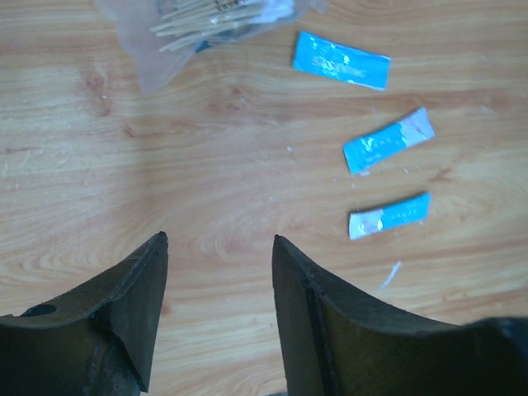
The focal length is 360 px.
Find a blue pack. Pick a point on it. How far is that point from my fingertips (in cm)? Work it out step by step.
Where the fingertips would meet: at (218, 243), depth ≈ 14.9 cm
Blue pack: at (327, 59), depth ≈ 24.9 cm
Forward = object depth - fingertip depth = 24.9 - 14.9 = 10.0 cm
Right of the fingertips ≈ 7.6 cm
Down from the fingertips ≈ -11.7 cm
Straight-line distance = √(forward² + right² + down²) = √(10.0² + 7.6² + (-11.7)²) = 17.2 cm
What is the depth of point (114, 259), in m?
0.266
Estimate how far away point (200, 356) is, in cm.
31.0
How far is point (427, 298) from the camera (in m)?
0.346
